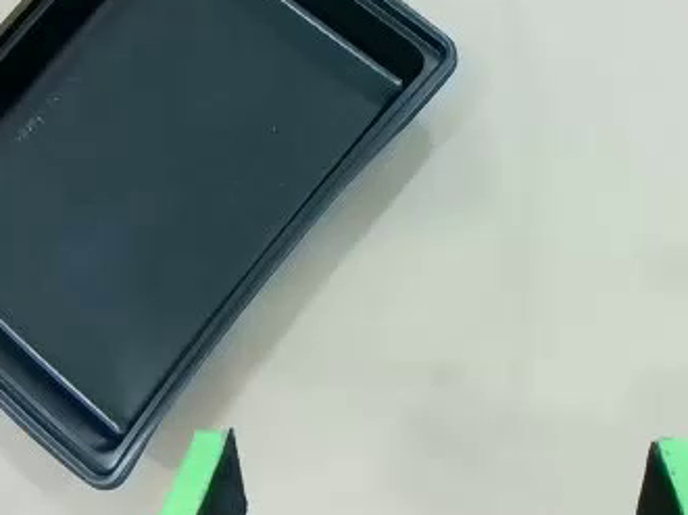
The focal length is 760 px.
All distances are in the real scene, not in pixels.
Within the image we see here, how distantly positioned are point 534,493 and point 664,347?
76mm

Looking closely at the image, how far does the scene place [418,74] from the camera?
259 mm

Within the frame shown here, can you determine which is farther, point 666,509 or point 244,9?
point 244,9

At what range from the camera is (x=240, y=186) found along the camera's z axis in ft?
0.878

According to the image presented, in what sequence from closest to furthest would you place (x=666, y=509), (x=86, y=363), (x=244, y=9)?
(x=666, y=509) < (x=86, y=363) < (x=244, y=9)

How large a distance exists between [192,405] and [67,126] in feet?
0.372

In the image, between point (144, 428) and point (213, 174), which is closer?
point (144, 428)

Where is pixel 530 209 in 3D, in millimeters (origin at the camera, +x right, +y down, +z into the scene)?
(70, -18, 273)

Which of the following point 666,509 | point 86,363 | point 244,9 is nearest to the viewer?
point 666,509

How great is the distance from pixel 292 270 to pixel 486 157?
3.29 inches

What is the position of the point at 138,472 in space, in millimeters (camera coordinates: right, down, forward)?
(-75, 76, 254)

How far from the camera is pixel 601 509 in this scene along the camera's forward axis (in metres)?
0.259

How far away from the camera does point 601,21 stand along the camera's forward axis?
0.936ft

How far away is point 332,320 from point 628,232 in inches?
4.67

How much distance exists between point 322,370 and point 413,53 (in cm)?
11.6

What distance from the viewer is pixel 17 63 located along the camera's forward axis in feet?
0.834

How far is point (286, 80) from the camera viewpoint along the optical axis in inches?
10.78

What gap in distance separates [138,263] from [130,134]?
0.048 metres

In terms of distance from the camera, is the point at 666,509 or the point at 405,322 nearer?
the point at 666,509

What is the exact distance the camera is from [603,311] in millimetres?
269

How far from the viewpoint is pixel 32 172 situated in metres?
0.264

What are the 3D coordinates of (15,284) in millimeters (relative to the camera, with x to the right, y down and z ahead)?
(-122, 10, 259)

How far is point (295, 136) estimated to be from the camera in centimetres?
27.1
